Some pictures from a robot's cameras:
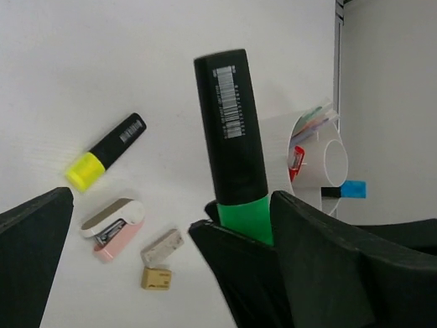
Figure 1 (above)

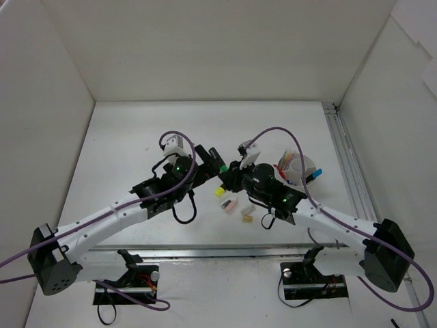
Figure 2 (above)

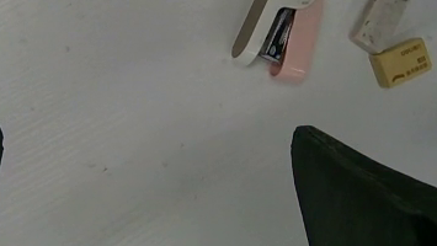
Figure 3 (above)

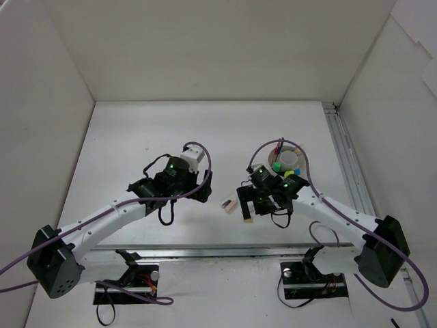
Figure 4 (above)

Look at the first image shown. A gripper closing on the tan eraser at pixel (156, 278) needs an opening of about 0.9 inches.
